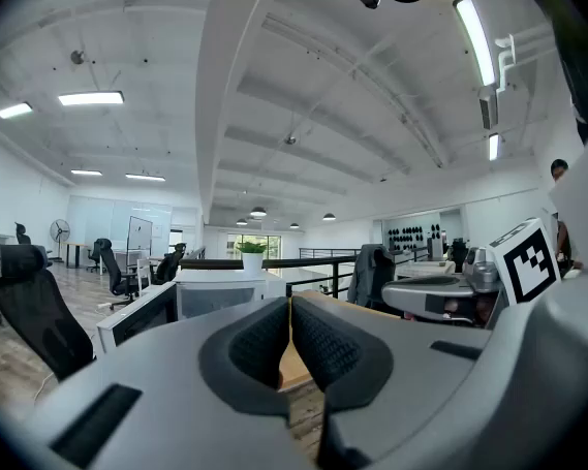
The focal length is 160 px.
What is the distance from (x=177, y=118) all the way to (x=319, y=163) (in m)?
3.922

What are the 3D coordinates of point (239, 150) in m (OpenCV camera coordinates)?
(-1.519, -2.338, 3.816)

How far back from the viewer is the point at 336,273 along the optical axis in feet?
6.198

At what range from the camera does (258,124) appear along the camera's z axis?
2.975m

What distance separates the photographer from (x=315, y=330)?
8.4 cm

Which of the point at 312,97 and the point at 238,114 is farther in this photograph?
the point at 238,114

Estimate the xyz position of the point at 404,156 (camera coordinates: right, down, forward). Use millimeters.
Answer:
(3453, -2368, 3915)

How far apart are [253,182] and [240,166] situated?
38.00 inches

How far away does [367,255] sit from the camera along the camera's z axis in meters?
1.778

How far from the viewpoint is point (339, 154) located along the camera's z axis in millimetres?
4172

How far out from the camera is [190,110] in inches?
86.90

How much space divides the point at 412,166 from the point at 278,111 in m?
4.905

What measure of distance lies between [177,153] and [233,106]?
8.201 ft

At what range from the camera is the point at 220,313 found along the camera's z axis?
0.085 metres

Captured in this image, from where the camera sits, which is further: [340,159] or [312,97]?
[340,159]

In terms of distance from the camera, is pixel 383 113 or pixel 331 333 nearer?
pixel 331 333

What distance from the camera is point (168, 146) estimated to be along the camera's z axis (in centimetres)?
313.5

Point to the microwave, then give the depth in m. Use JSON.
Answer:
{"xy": [218, 295], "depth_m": 0.607}
